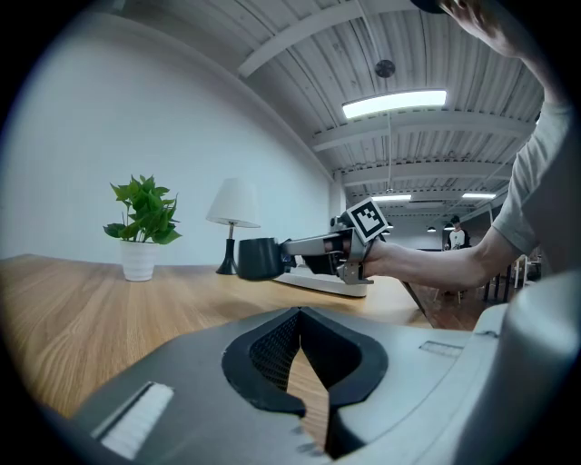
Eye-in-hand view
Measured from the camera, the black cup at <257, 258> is 20.1 cm away.
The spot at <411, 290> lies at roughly 16.1 cm from the camera.
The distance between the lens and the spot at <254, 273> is 19.6 cm.
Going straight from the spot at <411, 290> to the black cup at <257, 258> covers 24.3 cm.
